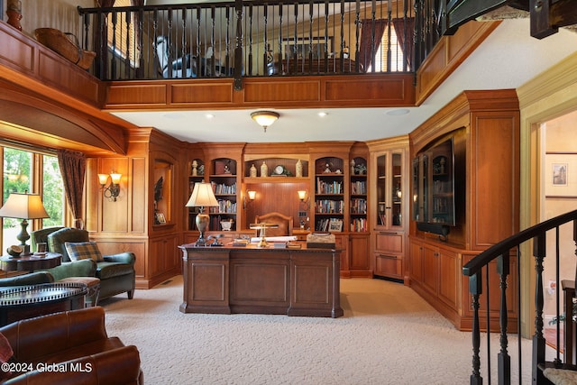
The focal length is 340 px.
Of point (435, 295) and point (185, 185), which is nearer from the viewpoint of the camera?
point (435, 295)

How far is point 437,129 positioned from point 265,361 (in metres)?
3.56

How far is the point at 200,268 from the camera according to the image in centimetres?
417

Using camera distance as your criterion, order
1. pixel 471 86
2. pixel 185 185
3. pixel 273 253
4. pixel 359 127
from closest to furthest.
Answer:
pixel 471 86 → pixel 273 253 → pixel 359 127 → pixel 185 185

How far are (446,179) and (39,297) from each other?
420 centimetres

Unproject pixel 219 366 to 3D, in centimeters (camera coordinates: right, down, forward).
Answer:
(-57, 145, 283)

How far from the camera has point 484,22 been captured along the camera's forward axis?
232 centimetres

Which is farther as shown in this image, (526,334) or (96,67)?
(96,67)

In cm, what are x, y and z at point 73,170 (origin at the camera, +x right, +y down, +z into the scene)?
(-332, -33, 524)

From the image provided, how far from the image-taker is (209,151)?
22.2ft

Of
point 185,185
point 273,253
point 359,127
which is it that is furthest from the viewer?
point 185,185

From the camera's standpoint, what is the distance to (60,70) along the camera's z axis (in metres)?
3.54

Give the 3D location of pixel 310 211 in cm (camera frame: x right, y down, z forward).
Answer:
(43, 37, 658)

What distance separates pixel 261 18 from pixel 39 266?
570 centimetres

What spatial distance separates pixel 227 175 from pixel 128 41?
3169 mm

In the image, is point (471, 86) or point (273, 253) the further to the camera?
point (273, 253)

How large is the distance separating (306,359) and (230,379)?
2.27 ft

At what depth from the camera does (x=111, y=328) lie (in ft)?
11.9

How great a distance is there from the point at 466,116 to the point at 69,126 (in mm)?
4704

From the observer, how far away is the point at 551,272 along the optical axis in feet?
12.6

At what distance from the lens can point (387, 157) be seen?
616 cm

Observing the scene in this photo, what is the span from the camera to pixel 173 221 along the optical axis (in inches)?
250

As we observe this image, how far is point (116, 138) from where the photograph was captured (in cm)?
515
